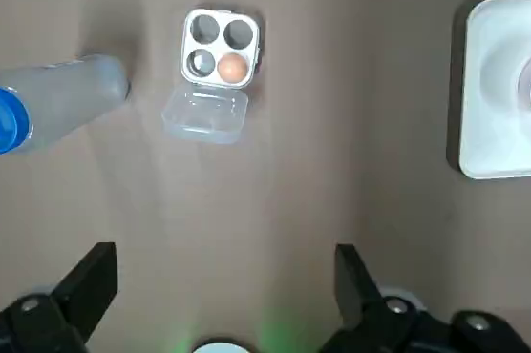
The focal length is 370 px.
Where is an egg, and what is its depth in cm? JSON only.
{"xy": [232, 67], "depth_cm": 49.8}
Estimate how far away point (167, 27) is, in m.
0.54
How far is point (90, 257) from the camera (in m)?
0.12
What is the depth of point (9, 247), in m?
0.65
